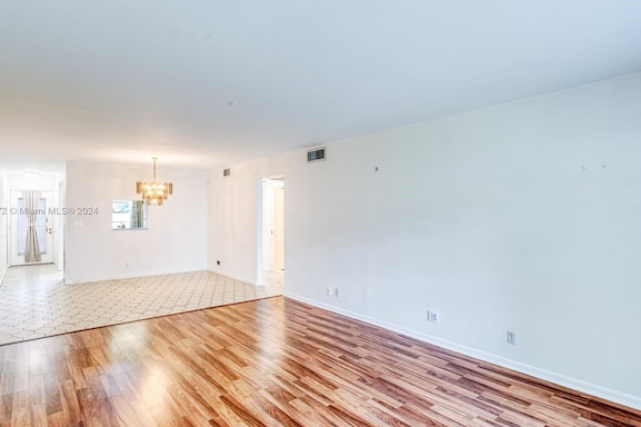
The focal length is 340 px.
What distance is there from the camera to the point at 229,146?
535cm

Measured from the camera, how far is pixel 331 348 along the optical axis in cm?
383

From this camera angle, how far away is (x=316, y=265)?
5533 mm

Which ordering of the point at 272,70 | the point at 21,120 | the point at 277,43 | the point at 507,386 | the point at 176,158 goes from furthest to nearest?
the point at 176,158
the point at 21,120
the point at 507,386
the point at 272,70
the point at 277,43

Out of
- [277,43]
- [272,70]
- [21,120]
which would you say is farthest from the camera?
[21,120]

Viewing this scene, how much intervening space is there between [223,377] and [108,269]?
5.68 meters

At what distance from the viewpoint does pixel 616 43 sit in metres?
2.28

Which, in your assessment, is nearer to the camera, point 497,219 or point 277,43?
point 277,43

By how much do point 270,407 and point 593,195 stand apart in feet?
10.4

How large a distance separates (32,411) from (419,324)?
369 centimetres

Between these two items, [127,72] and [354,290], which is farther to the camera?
[354,290]

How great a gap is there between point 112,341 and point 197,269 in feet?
15.5

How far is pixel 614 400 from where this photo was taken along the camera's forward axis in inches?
112

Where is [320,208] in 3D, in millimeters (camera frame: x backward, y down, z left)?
(-5420, -78, 6)

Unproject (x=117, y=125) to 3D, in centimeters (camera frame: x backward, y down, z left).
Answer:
(-402, -105, 241)

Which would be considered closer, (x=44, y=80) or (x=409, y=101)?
(x=44, y=80)

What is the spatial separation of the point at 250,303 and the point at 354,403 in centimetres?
330

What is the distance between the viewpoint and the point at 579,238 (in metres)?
3.03

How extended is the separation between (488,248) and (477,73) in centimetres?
174

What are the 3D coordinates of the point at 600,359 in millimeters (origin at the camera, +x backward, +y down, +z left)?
(-2920, 1205, -2305)

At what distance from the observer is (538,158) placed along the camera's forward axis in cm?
325

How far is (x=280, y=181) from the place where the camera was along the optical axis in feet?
28.4

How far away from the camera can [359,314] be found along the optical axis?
4823 millimetres
